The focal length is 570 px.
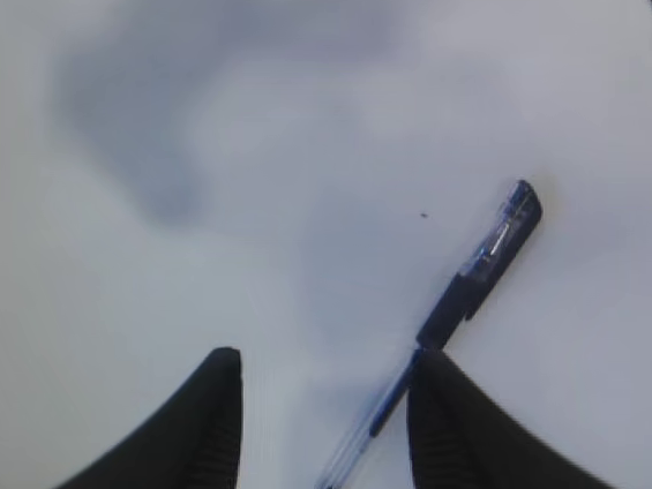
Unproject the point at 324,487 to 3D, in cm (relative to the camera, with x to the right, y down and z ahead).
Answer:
(-0.1, 9.9, 23.4)

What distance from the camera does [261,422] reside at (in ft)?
0.793

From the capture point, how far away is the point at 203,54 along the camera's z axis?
232mm

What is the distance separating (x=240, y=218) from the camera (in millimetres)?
235

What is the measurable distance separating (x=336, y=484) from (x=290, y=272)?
0.288ft

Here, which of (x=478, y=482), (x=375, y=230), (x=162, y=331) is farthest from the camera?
(x=162, y=331)

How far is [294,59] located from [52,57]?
0.121 metres

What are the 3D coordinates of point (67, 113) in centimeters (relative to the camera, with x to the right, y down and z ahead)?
(-11.9, -6.0, 26.0)

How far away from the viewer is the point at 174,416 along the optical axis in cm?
8.8

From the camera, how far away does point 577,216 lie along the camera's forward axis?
0.630ft

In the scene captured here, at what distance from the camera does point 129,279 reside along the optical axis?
10.16 inches

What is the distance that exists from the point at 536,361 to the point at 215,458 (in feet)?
0.460

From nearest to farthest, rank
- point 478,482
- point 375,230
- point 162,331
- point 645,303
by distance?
1. point 478,482
2. point 645,303
3. point 375,230
4. point 162,331

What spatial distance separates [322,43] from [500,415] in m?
0.163

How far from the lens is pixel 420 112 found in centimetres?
20.5

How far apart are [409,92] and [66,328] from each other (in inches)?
7.67

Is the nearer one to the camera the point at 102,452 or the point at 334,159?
the point at 334,159

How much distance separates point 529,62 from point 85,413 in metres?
0.247

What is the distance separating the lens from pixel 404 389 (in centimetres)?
21.8

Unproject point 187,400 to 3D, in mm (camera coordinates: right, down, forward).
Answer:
(-23, 26, 94)

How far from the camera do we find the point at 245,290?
238 millimetres

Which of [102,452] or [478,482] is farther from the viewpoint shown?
[102,452]

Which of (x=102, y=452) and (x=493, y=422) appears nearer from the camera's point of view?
(x=493, y=422)
